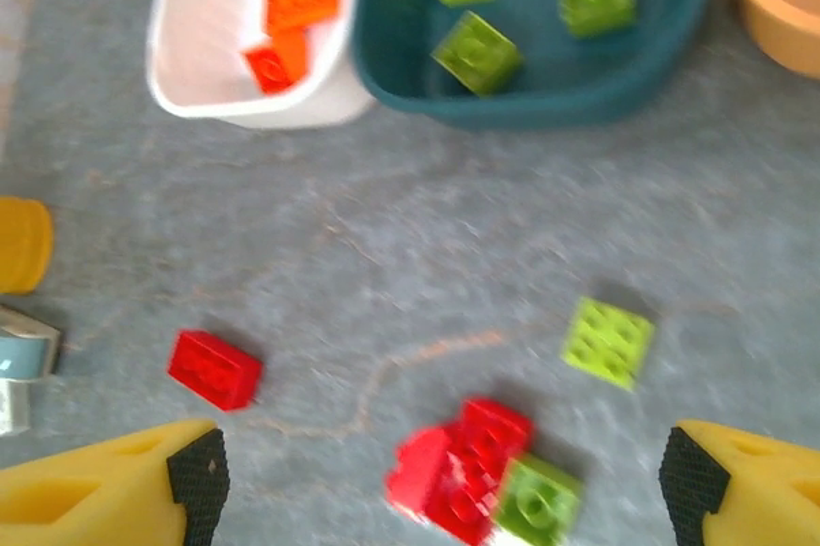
Suppose a bug flipped the camera feed horizontally. Would the lone yellow-green brick located at x=609, y=339 then show up to the right or left of the red brick located at x=213, y=368?
Answer:
Left.
Sorting the red brick located at x=213, y=368 and the lone yellow-green brick located at x=609, y=339 by pixel x in descending order, which comes first, the lone yellow-green brick located at x=609, y=339 or the red brick located at x=213, y=368?
Answer:
The lone yellow-green brick.
